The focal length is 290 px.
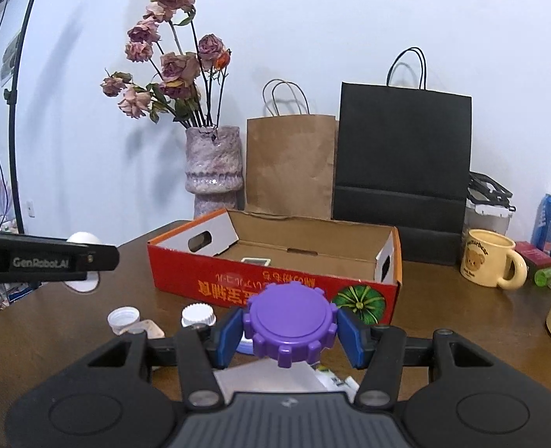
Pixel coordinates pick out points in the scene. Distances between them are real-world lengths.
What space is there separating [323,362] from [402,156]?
38.5 cm

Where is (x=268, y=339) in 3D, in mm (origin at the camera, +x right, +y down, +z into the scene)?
(-4, 51, 123)

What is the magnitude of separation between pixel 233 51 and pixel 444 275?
0.690 meters

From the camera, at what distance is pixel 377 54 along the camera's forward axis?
1.750 feet

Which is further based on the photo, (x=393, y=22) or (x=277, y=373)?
(x=393, y=22)

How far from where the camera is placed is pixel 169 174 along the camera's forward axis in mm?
791

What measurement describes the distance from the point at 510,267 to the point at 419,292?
0.622 ft

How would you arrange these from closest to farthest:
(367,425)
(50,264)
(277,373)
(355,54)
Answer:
1. (367,425)
2. (50,264)
3. (277,373)
4. (355,54)

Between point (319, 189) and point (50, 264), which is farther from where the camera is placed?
point (319, 189)

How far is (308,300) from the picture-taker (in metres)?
0.139

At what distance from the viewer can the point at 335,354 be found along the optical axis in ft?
0.886

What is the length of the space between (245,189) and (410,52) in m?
0.502

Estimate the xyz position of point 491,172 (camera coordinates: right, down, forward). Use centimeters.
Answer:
(47.8, -12.6, 50.9)

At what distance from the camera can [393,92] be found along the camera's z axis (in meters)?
0.461

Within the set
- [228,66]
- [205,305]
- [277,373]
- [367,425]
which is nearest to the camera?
[367,425]

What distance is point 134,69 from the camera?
29.30 inches

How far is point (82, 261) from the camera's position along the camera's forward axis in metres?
0.121

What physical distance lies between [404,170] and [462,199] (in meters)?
0.123

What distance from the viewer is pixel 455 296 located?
370mm

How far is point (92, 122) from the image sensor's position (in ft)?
2.807

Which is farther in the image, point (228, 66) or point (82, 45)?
point (82, 45)

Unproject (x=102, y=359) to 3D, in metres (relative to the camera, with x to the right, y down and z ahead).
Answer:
(-0.052, 0.038, 0.067)

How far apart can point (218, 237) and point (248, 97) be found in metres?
0.357
